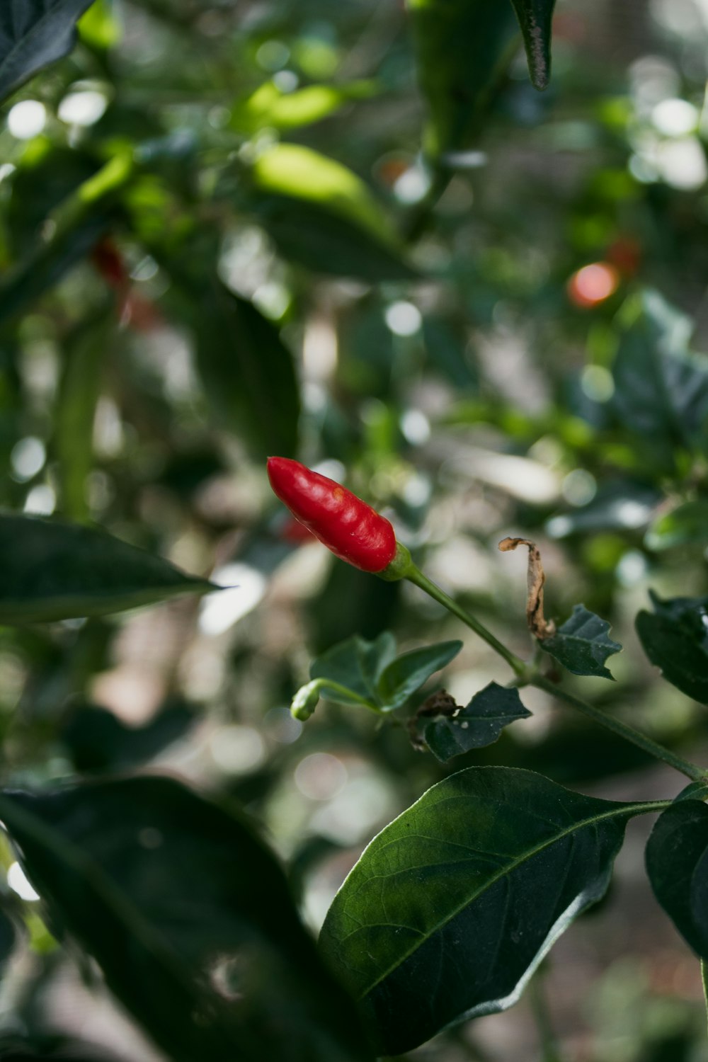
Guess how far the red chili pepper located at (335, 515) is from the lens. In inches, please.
approx. 9.4 inches
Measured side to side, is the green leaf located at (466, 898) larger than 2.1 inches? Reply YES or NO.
NO
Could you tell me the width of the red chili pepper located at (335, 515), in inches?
approx. 0.4 inches
